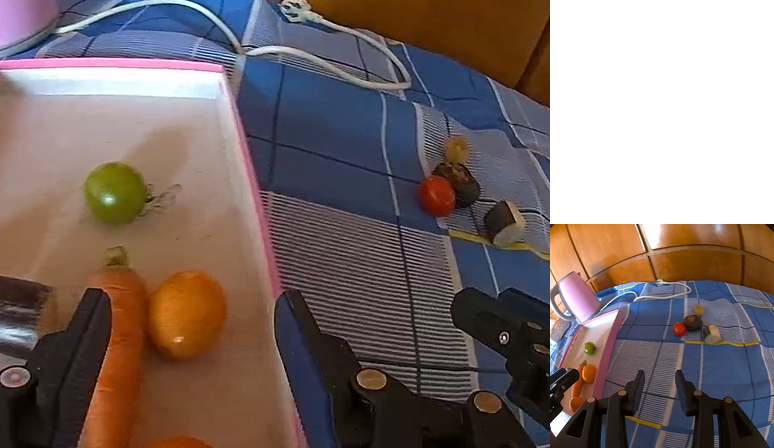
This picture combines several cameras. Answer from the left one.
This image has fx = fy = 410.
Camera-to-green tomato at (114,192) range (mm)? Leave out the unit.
195
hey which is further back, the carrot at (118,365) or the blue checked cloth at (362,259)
blue checked cloth
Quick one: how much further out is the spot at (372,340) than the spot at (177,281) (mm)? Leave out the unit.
41
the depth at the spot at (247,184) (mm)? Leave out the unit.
221
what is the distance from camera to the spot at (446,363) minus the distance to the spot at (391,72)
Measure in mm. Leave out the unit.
-211
